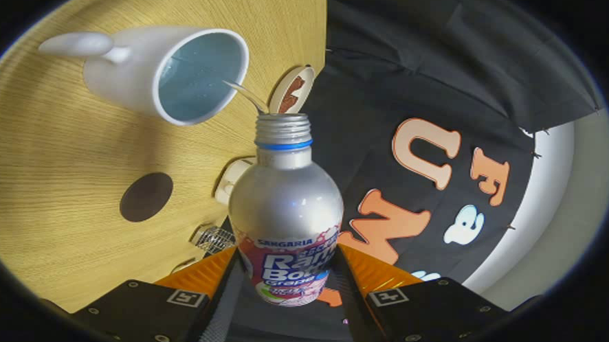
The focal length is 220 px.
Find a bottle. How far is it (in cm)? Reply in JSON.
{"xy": [286, 202], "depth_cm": 10.1}
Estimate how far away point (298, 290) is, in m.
0.125
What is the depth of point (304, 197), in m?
0.103
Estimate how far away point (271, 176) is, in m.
0.107
